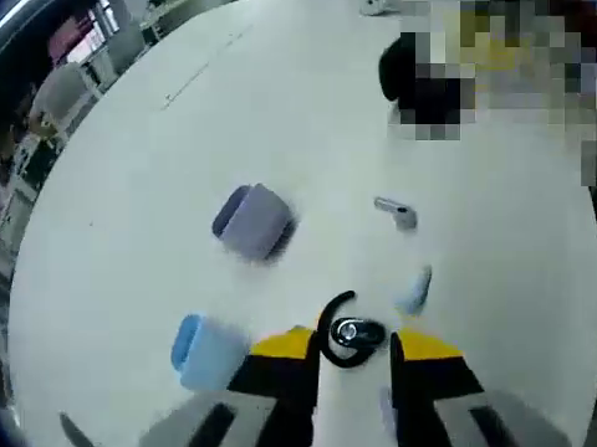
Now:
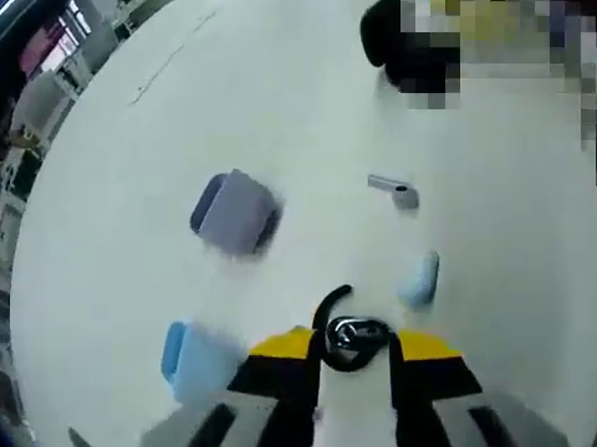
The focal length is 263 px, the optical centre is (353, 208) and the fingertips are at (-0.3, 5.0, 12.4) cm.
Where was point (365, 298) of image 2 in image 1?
[365, 303]
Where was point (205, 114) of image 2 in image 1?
[230, 130]
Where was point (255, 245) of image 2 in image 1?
[270, 251]
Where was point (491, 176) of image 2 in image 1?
[487, 202]
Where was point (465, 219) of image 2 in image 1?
[459, 239]
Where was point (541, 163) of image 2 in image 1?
[537, 191]
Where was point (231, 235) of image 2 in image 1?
[251, 241]
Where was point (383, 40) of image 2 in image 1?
[399, 76]
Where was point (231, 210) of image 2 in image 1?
[253, 219]
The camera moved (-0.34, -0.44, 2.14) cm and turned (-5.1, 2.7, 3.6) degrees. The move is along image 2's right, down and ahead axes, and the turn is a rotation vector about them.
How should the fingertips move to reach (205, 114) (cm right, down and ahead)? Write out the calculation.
Match in image 1: (230, 130)
Lens distortion: too large to triangulate
Depth ≈ 22.6 cm
Right of the camera ≈ -15.1 cm
Down from the camera ≈ -9.6 cm
From the fingertips = (right, down, depth) - fingertips = (-15.1, -9.6, 22.6) - (-0.3, 5.0, 12.4) = (-14.8, -14.6, 10.2) cm
Between the fingers? no
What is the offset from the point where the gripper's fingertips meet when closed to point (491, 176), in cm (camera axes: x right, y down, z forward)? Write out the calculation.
Match in image 1: (487, 202)
Lens distortion: large, but it mostly cancels out here
Without the rotation = (487, 202) rotated by (5.1, -2.7, -3.6) degrees = (471, 171)
Disparity in x = 471 - 491 = -20 px
Pixels from centre = 471 - 353 = 118 px
Depth = (focal length · move right - pixels from centre · move ahead) / disparity = (263 · (-0.34) - 118 · 2.14) / (-20) = (-89.42 - 252.52) / (-20) = -341.94 / (-20) = 17.1 cm
Right of the camera ≈ 10.1 cm
Down from the camera ≈ -2.3 cm
From the fingertips = (right, down, depth) - fingertips = (10.1, -2.3, 17.1) - (-0.3, 5.0, 12.4) = (10.4, -7.3, 4.7) cm
Between the fingers? no
